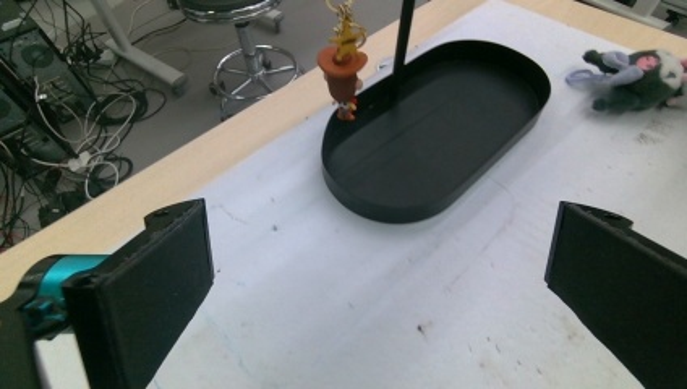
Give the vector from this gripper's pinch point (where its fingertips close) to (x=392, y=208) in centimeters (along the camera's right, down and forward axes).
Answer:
(3.3, 0.4, 19.3)

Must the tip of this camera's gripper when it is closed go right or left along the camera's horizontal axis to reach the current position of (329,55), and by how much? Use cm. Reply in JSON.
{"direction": "left", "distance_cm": 2.1}

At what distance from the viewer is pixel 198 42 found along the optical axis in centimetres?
163.4

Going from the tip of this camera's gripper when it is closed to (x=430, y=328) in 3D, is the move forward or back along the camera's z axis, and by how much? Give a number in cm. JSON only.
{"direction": "forward", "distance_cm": 16.2}

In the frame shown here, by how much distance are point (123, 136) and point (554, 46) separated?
138.1 centimetres

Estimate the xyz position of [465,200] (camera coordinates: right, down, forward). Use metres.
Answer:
(0.119, 0.005, 0.343)

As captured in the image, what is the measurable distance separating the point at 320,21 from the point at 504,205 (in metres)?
1.62

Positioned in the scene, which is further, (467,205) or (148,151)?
(148,151)

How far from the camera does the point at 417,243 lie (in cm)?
31.8

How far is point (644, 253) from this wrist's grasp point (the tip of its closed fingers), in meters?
0.07

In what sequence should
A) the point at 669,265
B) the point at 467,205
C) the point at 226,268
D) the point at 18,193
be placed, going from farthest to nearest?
1. the point at 18,193
2. the point at 467,205
3. the point at 226,268
4. the point at 669,265

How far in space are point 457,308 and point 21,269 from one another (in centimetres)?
40.4

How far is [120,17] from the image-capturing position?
1802mm

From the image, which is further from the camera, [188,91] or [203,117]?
[188,91]

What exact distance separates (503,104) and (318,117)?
0.22 metres

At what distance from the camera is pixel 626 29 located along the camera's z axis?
0.54m

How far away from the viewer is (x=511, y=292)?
290mm

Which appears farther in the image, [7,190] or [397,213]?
[7,190]

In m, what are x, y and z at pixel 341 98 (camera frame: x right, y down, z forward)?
(-0.002, -0.084, 0.306)

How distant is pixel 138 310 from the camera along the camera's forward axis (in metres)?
0.06

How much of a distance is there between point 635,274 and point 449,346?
222 millimetres

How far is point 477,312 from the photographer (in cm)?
28.2

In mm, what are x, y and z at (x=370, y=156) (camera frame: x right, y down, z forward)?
(28, -41, 377)

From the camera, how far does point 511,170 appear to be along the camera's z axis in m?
0.36

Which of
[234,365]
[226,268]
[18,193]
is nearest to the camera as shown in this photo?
[234,365]

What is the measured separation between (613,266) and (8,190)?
5.212ft

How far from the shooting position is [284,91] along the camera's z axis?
0.47 meters
